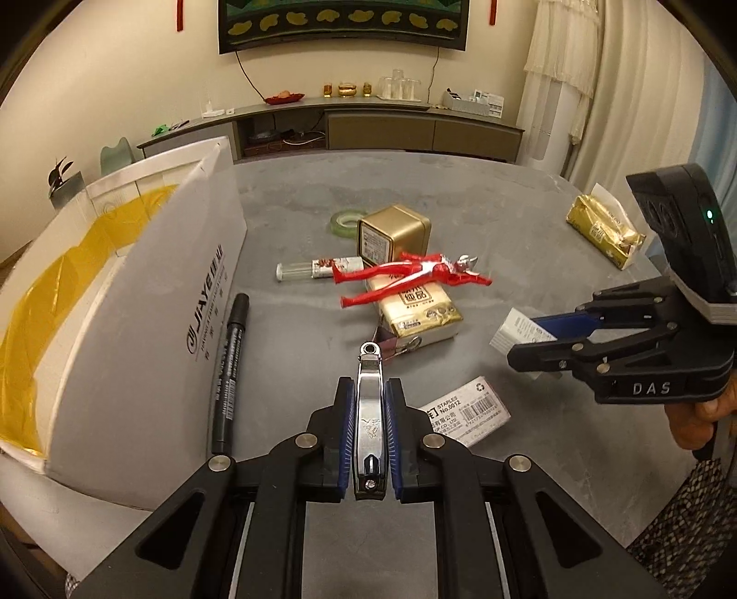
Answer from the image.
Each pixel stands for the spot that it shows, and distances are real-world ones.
Between pixel (327, 388) and pixel (576, 183), how far is it? No need to be exact.
Answer:
2002 millimeters or so.
How much farther from the camera is pixel (576, 183) than pixel (327, 388)? No need to be exact.
Answer:
1155 millimeters farther.
At what distance from the camera does pixel (367, 174) appear? No need to be exact.
Answer:
It's 413 millimeters away.
Pixel (343, 467) from pixel (435, 496), distance? No need to be exact.
Answer:
Approximately 27 millimeters.
What depth does the camera see pixel (557, 399) at? No need to be exact.
Answer:
Looks like 171 millimeters.
